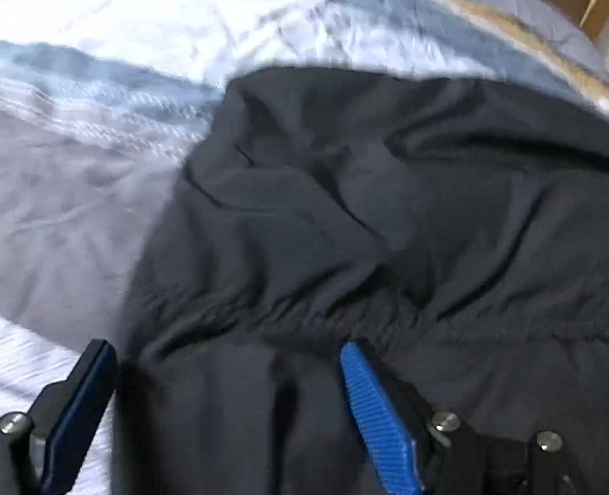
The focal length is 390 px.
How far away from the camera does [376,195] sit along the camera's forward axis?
152 millimetres

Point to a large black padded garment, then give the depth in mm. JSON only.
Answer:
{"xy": [424, 257], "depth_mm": 141}

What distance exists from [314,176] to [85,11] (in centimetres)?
41.4

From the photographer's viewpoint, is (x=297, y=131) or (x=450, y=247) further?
(x=297, y=131)

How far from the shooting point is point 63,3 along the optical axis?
355mm

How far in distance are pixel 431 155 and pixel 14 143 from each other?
283mm

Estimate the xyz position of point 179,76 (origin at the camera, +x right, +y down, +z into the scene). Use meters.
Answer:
(-0.111, -0.159, 0.322)

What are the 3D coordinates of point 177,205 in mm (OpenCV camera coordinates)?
(-53, -18, 157)

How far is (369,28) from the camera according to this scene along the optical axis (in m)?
0.502

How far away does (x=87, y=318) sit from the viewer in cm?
18.6

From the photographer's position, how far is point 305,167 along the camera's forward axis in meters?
0.167

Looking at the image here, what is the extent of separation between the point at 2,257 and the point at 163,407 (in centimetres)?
15.9

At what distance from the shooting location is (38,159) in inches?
8.89

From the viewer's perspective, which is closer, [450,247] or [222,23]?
[450,247]

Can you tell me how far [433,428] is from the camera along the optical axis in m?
0.079

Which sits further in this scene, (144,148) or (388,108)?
(144,148)

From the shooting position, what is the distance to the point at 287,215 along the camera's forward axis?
15.1 cm
